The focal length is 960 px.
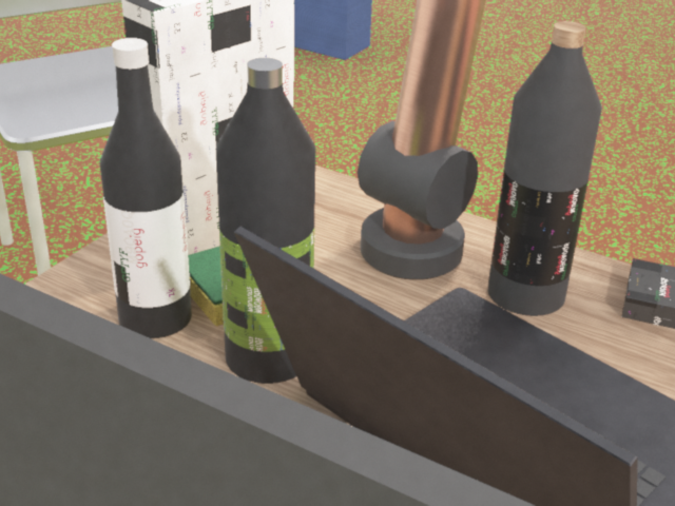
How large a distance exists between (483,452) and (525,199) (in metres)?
0.344

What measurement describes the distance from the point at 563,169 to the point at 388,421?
318 mm

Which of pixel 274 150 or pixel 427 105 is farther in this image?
pixel 427 105

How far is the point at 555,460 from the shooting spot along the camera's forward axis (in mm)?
621

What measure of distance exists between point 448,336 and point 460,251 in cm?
15.1

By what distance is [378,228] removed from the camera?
111.6cm

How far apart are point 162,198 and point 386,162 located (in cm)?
26.6

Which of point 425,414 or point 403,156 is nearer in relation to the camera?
point 425,414

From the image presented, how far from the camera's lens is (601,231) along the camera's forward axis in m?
2.569

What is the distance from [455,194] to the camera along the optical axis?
3.473ft

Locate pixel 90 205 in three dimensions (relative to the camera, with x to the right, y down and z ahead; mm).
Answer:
(-669, -130, 2611)

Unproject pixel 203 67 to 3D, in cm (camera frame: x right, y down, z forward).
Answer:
(-13.9, -19.2, 99.7)

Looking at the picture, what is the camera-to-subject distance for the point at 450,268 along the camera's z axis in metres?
1.096

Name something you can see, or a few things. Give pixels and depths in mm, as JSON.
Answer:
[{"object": "laptop", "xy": [486, 410], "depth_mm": 646}, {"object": "bottle", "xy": [266, 207], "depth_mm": 825}, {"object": "box", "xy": [660, 295], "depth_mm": 1026}]

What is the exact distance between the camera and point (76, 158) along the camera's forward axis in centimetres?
283.5

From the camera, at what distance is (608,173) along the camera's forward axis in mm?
2856

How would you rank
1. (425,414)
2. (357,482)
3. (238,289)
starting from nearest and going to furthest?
(357,482) → (425,414) → (238,289)

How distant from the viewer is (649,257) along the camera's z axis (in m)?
2.464
